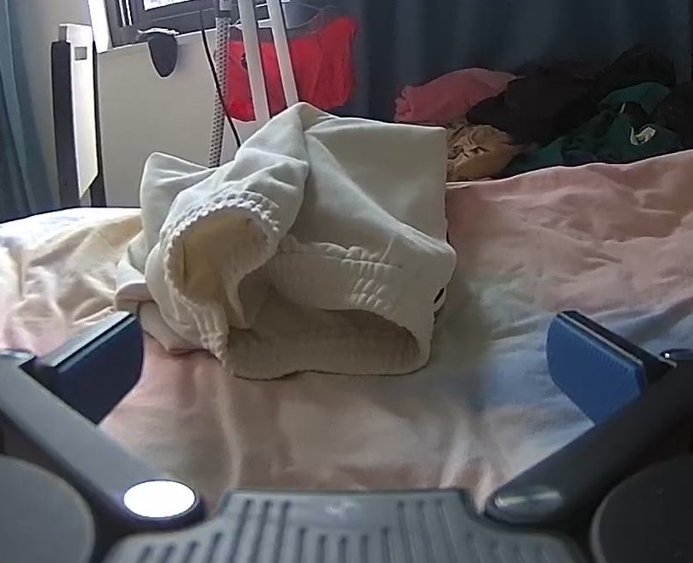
How far does the camera sit from pixel [56, 292] in mm?
560 mm
How far away does pixel [433, 460] sit from the point where this was shot in mm?
334 mm
What's the camera depth reading for pixel [604, 32] in mm?
1494 mm
Compute the norm of the vector from pixel [632, 110] to pixel [617, 136]. Give it in mm.
83 mm
Work out how far pixel [617, 136] is from the camera's viewpoint. Give it in mm.
1171 mm
